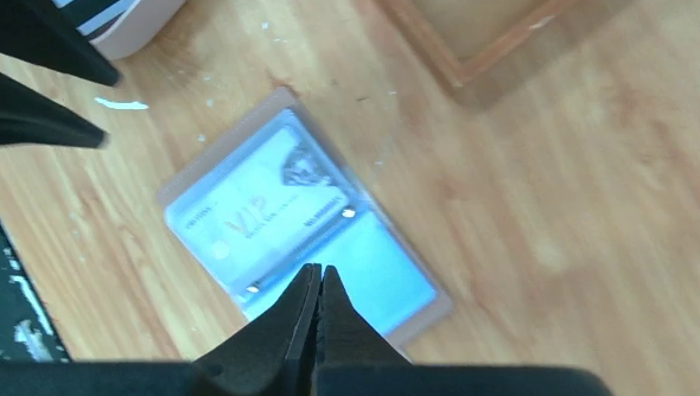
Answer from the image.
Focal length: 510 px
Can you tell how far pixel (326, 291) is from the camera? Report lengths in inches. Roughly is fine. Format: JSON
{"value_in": 5}
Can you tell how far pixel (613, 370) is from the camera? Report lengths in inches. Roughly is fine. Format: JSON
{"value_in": 11}
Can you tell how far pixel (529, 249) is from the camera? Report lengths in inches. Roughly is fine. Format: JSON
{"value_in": 11}
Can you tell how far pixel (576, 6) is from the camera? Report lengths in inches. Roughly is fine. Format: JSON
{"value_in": 11}
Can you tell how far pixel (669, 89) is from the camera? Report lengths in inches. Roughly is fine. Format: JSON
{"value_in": 11}
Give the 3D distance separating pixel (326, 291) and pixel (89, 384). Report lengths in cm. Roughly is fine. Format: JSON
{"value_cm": 9}
